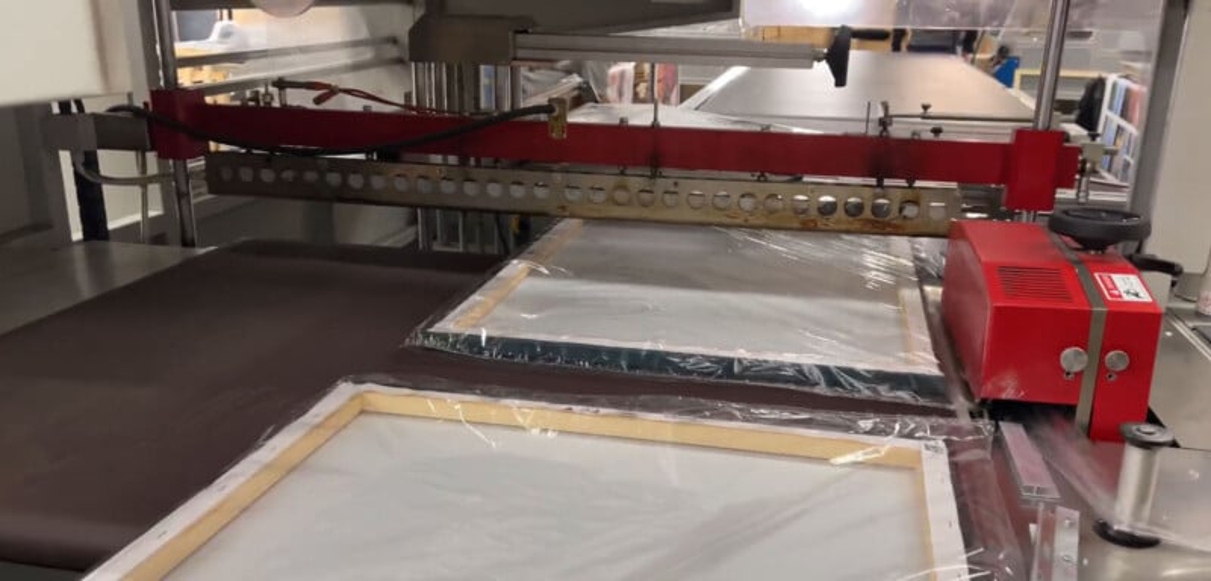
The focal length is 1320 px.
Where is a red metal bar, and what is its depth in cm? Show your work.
Pixel: (635, 142)
Edge pixels: (165, 112), (1074, 165)
Apparent size = √((1074 - 165)² + (165 - 112)²) = 911 px
Actual size ≈ 110.4 cm
Distance = focal length × actual size / apparent size = 1320 × 110.4 / 911 = 160.0 cm
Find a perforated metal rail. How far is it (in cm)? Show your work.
Pixel: (588, 195)
Edge pixels: (206, 171), (957, 214)
Apparent size = √((957 - 206)² + (214 - 171)²) = 752 px
Actual size ≈ 91.5 cm
Distance = focal length × actual size / apparent size = 1320 × 91.5 / 752 = 160.6 cm
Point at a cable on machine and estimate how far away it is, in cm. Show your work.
Pixel: (335, 150)
Edge pixels: (108, 111), (553, 111)
Apparent size = 553 - 108 = 445 px
Actual size ≈ 55.6 cm
Distance = focal length × actual size / apparent size = 1320 × 55.6 / 445 = 164.9 cm
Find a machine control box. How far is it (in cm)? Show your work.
Pixel: (1051, 321)
Edge pixels: (949, 253), (1149, 389)
Apparent size = √((1149 - 949)² + (389 - 253)²) = 242 px
Actual size ≈ 22.9 cm
Distance = focal length × actual size / apparent size = 1320 × 22.9 / 242 = 124.9 cm
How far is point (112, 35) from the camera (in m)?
1.12
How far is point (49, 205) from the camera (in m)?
1.92
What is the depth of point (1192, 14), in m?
1.72
